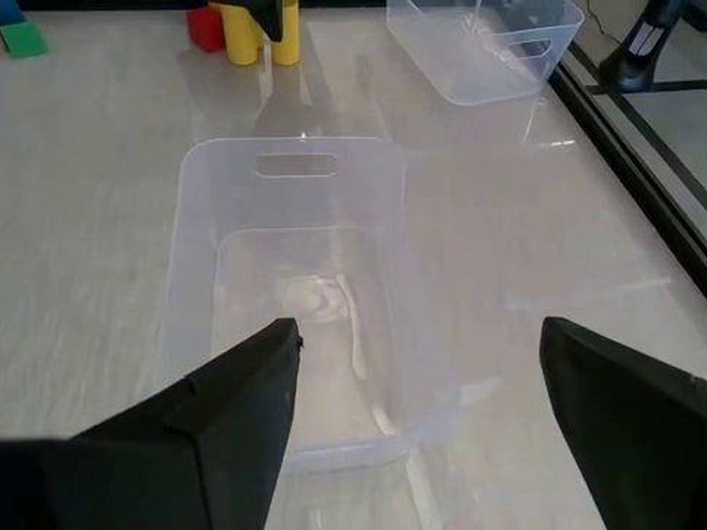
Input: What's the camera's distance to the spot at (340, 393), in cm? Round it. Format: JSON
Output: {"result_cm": 30}
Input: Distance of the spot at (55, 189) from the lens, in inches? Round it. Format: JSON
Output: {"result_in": 15}
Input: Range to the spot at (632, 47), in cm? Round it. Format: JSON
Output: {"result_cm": 239}
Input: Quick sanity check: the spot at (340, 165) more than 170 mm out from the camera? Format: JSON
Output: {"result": true}
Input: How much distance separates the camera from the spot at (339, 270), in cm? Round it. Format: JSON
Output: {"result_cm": 35}
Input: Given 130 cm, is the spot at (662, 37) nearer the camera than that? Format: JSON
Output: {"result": false}
